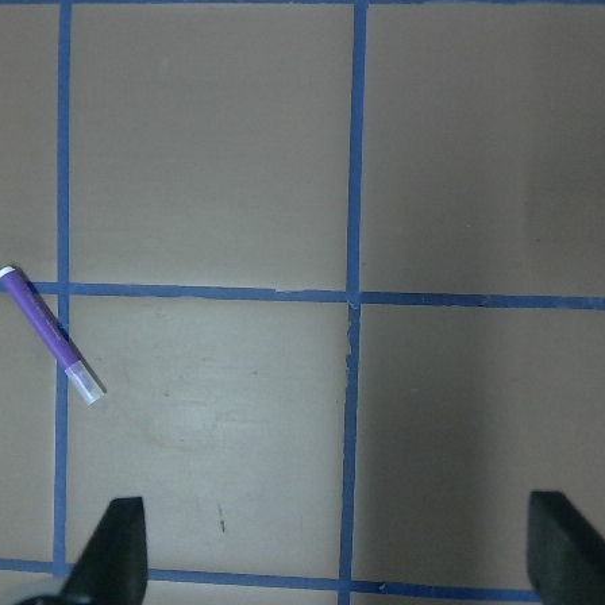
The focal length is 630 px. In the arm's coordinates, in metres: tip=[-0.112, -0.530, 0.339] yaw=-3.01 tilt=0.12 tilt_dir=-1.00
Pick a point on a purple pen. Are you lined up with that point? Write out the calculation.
Purple pen: pixel (33, 307)
Going straight down, the gripper lands at: (325, 349)
Offset right in the image ≈ -0.242 m
Offset up in the image ≈ 0.040 m
Image right, in the arm's axes = (cos(yaw), sin(yaw)) = (cos(-3.01), sin(-3.01)) = (-0.991, -0.131)
Image up, in the arm's axes = (-sin(yaw), cos(yaw)) = (0.131, -0.991)
Move = offset right × image right + offset up × image up = -0.242 × (-0.991, -0.131) + 0.040 × (0.131, -0.991) = (0.245, -0.008) m
Goal = tip + move = (-0.112, -0.530) + (0.245, -0.008) = (0.133, -0.538) m
Length of the move = √(0.245² + (-0.008)²) = 0.245 m
Lined up (within 0.02 m)? 0.245 ≥ 0.02, so no
